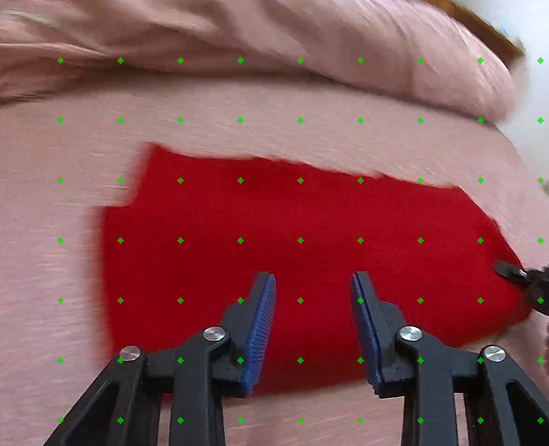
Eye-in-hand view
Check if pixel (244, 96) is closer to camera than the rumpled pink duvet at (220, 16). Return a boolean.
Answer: false
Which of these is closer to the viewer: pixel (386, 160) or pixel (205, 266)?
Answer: pixel (205, 266)
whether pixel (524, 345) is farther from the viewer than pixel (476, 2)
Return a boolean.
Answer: false
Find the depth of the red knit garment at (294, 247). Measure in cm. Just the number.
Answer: 26.2
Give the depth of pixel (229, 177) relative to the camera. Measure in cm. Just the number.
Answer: 28.9
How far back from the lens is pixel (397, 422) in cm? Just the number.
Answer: 18.9
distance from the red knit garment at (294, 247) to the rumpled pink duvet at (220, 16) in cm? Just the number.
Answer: 30.9
